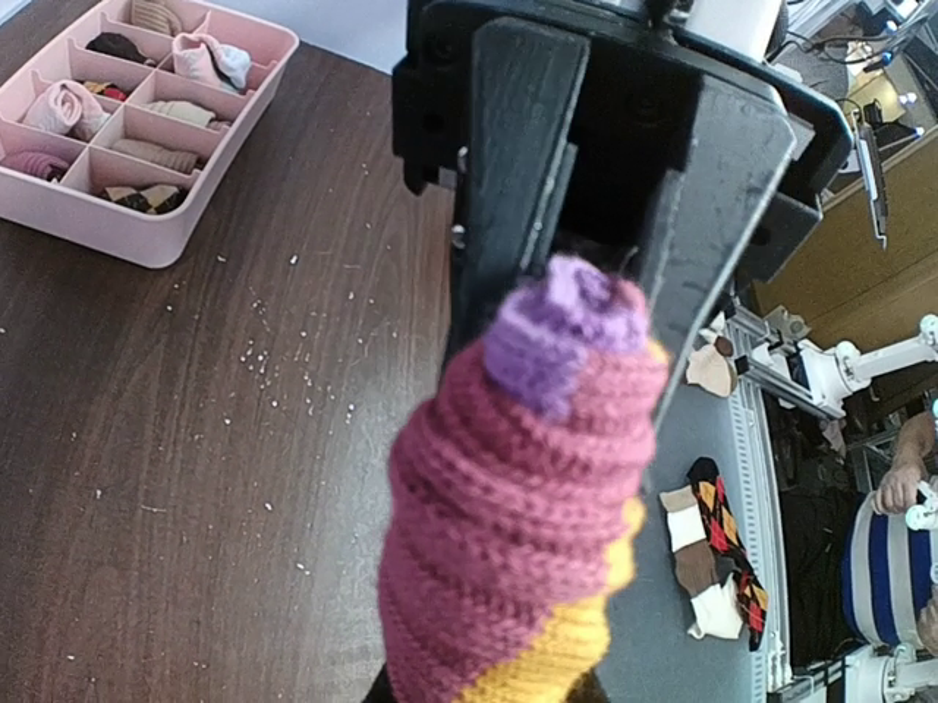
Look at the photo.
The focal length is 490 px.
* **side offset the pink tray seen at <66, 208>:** Left: 0.322 m
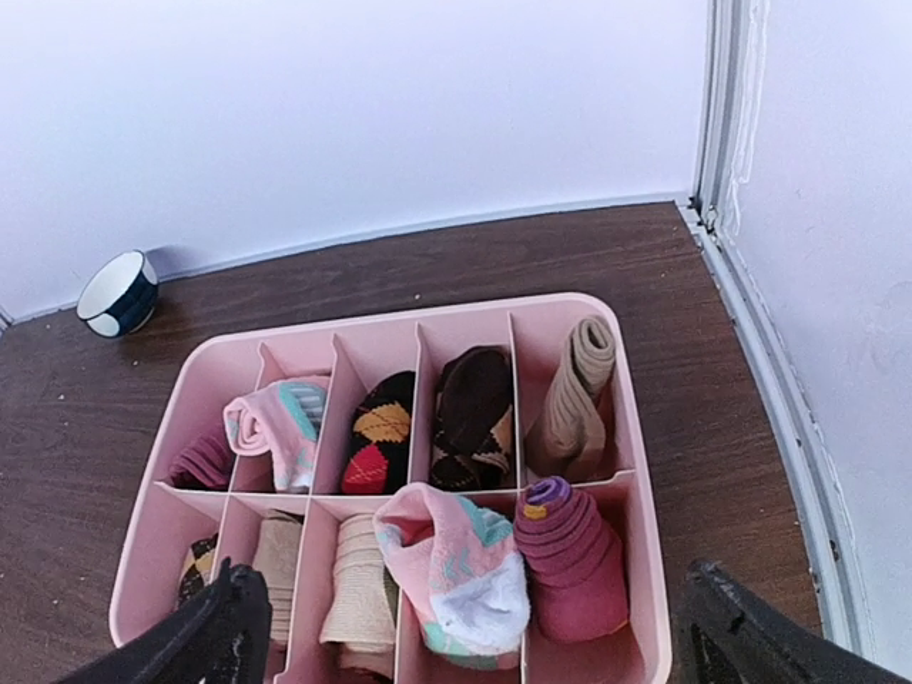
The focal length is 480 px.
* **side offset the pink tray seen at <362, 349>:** Left: 0.072 m
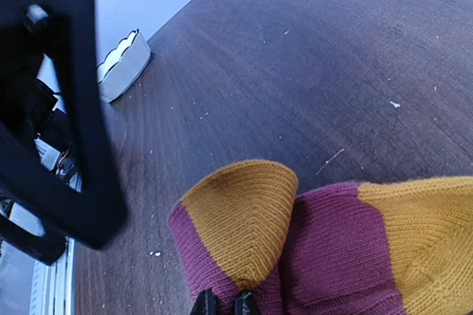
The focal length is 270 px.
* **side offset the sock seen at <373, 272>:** Right: 0.047 m
